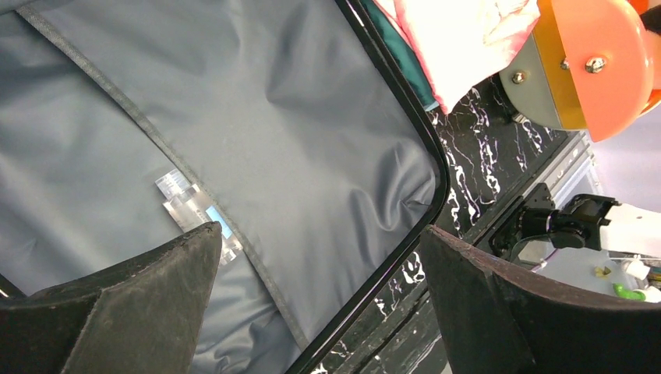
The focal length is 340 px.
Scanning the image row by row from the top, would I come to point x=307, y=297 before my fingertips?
no

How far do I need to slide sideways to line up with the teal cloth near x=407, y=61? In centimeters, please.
right: 10.0

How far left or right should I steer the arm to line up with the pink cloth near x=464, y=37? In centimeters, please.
right: 17.5

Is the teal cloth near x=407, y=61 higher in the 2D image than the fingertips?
yes

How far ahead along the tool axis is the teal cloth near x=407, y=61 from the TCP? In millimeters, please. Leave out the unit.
290

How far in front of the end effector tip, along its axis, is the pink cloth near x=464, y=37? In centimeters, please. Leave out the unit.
32.7

